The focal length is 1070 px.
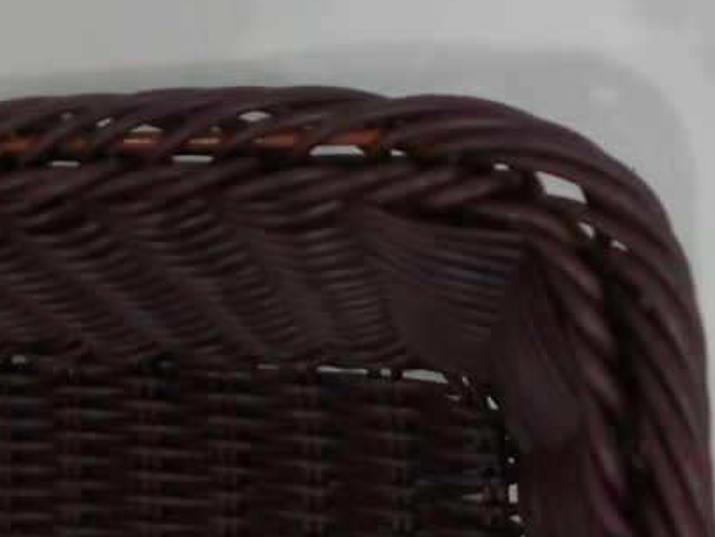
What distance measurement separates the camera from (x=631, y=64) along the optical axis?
0.895 feet

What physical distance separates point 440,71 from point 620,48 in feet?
0.15

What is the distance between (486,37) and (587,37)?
0.082 feet

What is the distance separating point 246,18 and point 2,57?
0.236ft

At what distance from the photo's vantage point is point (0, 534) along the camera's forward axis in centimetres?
26.6

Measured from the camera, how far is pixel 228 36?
0.29m

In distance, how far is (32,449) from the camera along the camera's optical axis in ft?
0.88

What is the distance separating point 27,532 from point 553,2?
18.9 cm

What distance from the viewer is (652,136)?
27.0 cm

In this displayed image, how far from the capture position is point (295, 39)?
288 mm

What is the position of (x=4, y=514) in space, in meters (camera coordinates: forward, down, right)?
(0.266, 0.062, -0.088)

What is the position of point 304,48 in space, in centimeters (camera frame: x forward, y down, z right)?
(28.7, -5.9, -1.4)

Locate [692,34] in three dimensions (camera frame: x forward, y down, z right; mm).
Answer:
(271, -58, 83)

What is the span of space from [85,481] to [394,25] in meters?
0.14

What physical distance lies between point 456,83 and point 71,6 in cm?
11.2

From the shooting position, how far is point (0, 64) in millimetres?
301

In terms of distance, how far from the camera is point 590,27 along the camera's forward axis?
0.904ft

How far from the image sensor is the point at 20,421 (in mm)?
268
